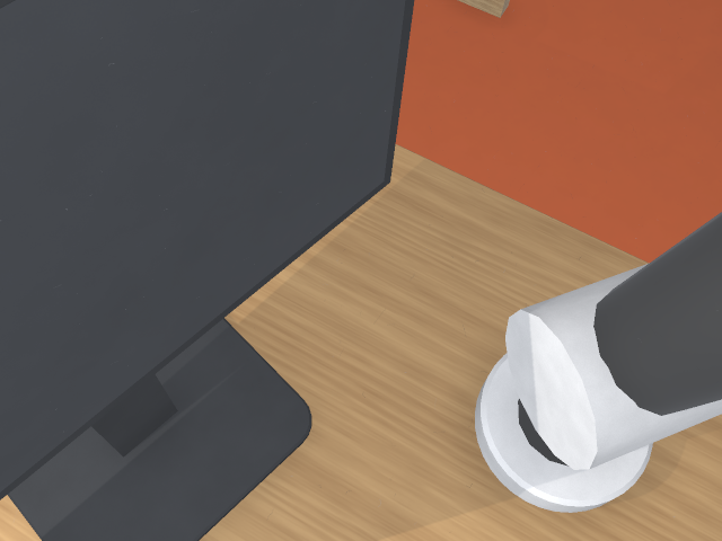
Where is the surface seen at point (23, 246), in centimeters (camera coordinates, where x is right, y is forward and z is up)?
(-14.7, 31.9, 1.1)

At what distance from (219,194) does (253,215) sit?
0.159ft

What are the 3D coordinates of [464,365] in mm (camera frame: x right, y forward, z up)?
(92, 648, -85)

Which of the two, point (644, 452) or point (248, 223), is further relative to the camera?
point (644, 452)

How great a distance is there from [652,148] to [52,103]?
160.5cm

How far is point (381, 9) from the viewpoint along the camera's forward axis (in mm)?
403

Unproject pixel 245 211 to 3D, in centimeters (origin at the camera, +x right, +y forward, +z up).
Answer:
(-7.0, 44.3, 3.6)

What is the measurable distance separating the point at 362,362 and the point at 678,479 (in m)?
0.282

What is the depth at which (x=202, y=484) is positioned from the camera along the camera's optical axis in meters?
0.582

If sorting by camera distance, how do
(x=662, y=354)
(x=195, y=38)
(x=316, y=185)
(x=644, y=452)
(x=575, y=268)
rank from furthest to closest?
(x=575, y=268)
(x=644, y=452)
(x=316, y=185)
(x=662, y=354)
(x=195, y=38)

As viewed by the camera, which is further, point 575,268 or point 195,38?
point 575,268

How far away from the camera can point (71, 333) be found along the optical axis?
1.289ft

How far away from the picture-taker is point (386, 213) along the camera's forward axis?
2.359ft

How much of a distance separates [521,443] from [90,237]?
1.246ft

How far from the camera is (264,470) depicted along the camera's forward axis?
58.9 cm

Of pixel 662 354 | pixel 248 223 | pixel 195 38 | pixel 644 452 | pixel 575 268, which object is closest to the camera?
pixel 195 38

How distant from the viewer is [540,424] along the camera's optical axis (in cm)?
49.7

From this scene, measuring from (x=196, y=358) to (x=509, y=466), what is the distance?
27.6 cm

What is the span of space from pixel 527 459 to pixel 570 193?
111.6cm

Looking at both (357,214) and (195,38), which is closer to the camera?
(195,38)

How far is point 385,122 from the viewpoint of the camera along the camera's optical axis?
19.83 inches

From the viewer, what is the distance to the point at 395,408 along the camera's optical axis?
0.628 m

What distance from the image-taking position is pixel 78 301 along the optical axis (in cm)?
37.8
